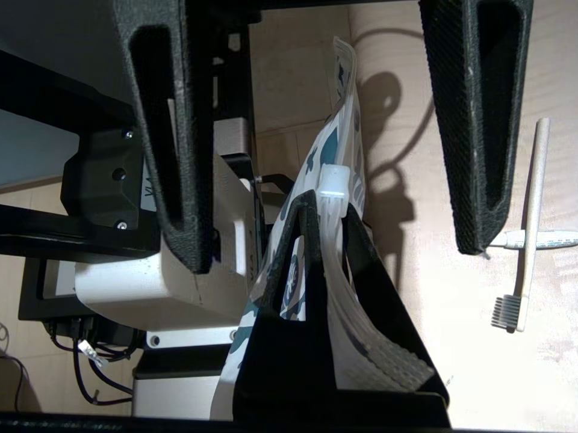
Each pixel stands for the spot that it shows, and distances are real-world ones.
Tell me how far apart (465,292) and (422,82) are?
19.5cm

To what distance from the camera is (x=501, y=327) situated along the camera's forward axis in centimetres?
29.0

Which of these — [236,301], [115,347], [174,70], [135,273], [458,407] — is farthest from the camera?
[115,347]

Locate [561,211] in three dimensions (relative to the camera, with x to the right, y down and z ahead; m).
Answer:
(0.213, -0.004, 0.305)

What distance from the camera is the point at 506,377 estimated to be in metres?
0.280

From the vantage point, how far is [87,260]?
0.746 feet

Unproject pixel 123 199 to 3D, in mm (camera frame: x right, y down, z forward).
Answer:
(-96, -10, 226)

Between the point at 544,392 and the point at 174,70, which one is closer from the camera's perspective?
the point at 174,70

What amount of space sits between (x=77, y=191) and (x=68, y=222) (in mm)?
40

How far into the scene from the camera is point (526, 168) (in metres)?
0.320

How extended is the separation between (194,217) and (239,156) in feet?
1.339

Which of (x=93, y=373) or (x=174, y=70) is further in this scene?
(x=93, y=373)

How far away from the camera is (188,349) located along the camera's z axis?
17.14 inches

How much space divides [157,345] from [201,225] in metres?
0.402

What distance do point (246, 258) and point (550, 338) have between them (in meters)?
0.277

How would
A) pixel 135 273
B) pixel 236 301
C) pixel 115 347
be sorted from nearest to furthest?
pixel 135 273
pixel 236 301
pixel 115 347

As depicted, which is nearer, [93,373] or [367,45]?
[367,45]

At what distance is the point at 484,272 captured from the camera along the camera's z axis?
0.304m

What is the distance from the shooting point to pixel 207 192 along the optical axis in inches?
3.71

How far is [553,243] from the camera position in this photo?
290 mm

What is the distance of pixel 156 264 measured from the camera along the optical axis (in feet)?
0.746

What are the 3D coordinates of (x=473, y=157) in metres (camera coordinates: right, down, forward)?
(0.043, -0.014, 0.090)

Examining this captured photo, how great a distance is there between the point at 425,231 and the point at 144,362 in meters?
0.337
